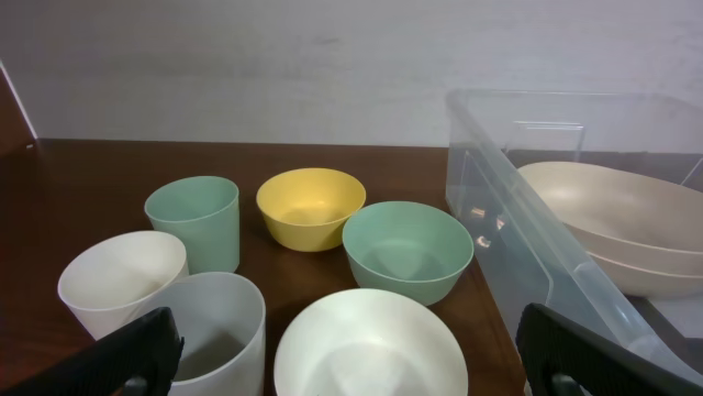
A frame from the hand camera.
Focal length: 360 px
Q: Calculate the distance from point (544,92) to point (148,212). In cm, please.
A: 44.6cm
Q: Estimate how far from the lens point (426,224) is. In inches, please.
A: 14.8in
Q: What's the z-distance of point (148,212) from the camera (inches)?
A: 11.8in
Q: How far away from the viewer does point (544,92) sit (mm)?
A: 428mm
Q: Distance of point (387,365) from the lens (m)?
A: 0.264m
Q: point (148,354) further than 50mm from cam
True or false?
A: true
